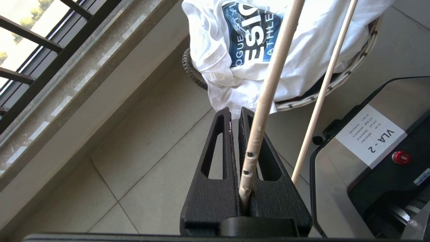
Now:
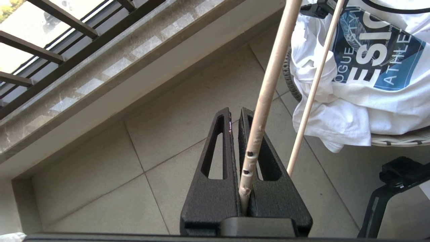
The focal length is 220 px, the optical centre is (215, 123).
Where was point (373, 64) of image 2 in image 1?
[258, 43]
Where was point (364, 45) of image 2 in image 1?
[248, 30]
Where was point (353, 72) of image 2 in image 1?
[247, 54]
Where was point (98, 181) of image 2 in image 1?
[75, 223]
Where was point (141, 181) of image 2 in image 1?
[116, 211]
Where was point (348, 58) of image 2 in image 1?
[241, 44]
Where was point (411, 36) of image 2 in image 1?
[273, 14]
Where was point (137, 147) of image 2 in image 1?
[107, 179]
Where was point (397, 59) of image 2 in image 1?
[270, 35]
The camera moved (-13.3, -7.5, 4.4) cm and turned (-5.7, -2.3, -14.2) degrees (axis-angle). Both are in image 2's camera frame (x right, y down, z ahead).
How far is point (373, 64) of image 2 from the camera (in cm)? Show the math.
In image 1: (258, 43)
Lens distortion: small
Without the rotation = (258, 43) rotated by (5.7, 2.3, 14.2) degrees = (291, 31)
Disparity in x = 291 - 373 = -82 px
Pixels from centre = 291 - 215 = 76 px
Depth = (focal length * move right - pixels from centre * move ahead) / disparity = (220 * (-13.3) - 76 * 4.4) / (-82) = (-2926 - 334.4) / (-82) = -3260.4 / (-82) = 39.8 cm
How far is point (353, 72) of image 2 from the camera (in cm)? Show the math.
In image 1: (247, 54)
Lens distortion: small
Without the rotation = (247, 54) rotated by (5.7, 2.3, 14.2) degrees = (277, 40)
Disparity in x = 277 - 353 = -76 px
Pixels from centre = 277 - 215 = 62 px
Depth = (focal length * move right - pixels from centre * move ahead) / disparity = (220 * (-13.3) - 62 * 4.4) / (-76) = (-2926 - 272.8) / (-76) = -3198.8 / (-76) = 42.1 cm
